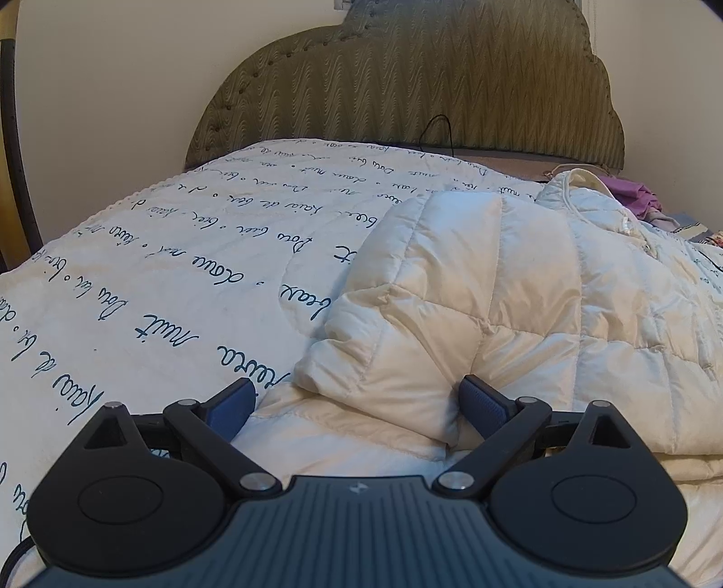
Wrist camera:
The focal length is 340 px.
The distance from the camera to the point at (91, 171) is 23 in.
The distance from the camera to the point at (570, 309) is 6 in.
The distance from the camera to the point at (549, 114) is 40 in.
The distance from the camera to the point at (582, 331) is 6 in.
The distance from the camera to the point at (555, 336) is 6 in.
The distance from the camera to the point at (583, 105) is 42 in.
